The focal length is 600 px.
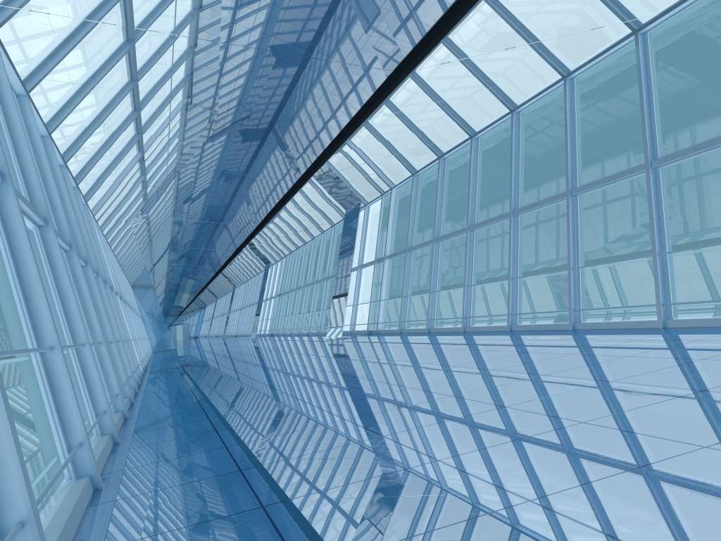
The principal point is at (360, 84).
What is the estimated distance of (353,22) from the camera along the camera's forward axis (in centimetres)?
640

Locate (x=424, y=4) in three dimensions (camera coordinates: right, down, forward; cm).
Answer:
(65, -81, 602)

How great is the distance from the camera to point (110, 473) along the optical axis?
4.49m

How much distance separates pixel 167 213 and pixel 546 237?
29231 mm

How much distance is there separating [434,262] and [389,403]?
1054 centimetres

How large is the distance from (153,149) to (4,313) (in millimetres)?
6963

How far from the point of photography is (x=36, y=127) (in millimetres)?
8498

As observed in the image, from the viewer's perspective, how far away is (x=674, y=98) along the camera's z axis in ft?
157

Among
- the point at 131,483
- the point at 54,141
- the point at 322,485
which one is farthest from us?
the point at 54,141

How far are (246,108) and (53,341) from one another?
486 cm

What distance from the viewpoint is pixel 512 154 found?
13.1 metres

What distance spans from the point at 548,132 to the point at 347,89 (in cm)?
3881

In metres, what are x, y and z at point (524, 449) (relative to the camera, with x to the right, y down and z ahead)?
(0.93, 2.05, 3.36)

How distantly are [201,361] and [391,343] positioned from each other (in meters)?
8.16

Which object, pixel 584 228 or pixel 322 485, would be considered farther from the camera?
pixel 584 228

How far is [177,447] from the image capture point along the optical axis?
507cm

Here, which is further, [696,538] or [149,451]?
[149,451]

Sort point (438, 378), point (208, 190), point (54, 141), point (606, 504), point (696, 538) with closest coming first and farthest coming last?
point (696, 538)
point (606, 504)
point (438, 378)
point (54, 141)
point (208, 190)

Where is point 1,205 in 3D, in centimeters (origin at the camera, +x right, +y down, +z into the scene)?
(-271, 91, 450)

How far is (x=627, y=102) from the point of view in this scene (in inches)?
1851

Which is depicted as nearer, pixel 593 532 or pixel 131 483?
pixel 593 532

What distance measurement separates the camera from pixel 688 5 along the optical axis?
919cm

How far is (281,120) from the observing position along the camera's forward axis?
9325mm
